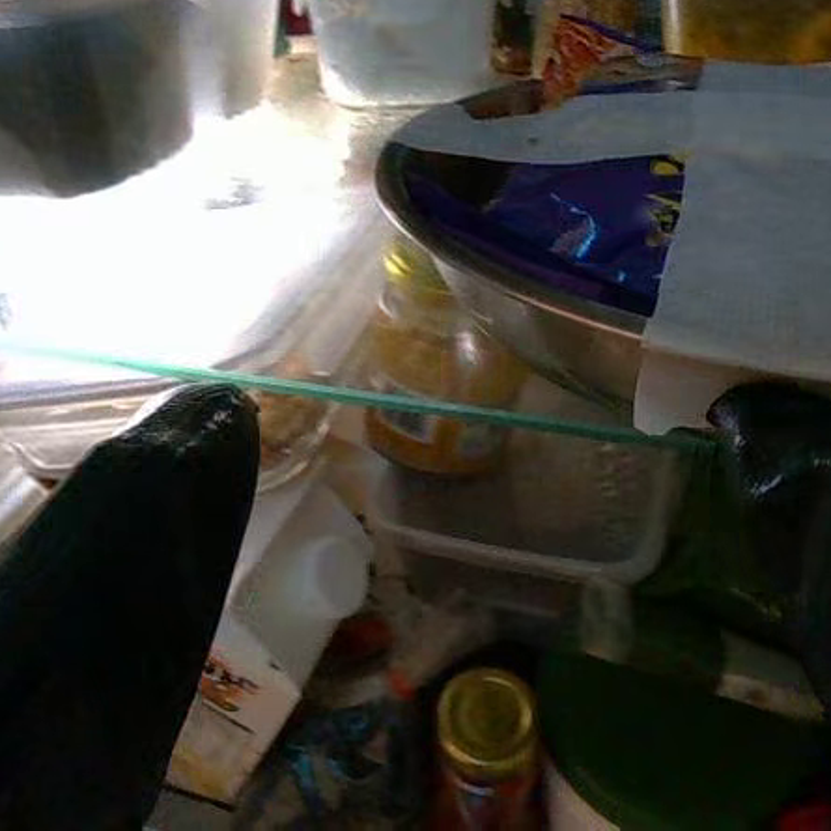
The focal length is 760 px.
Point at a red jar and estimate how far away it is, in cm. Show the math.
Pixel: (482, 757)
Opposite edges: (436, 748), (540, 748)
Span in pixels = 540 - 436 = 104 px
Physical span ≈ 3.7 cm
Depth = focal length × physical span / span in pixels = 760 × 3.7 / 104 = 27.0 cm
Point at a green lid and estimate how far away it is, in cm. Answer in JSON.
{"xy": [665, 796], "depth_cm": 26.2}
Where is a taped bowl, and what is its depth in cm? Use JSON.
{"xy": [721, 236], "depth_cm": 11.6}
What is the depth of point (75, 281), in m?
0.25
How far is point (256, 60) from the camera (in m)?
0.28
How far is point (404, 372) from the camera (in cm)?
28.7
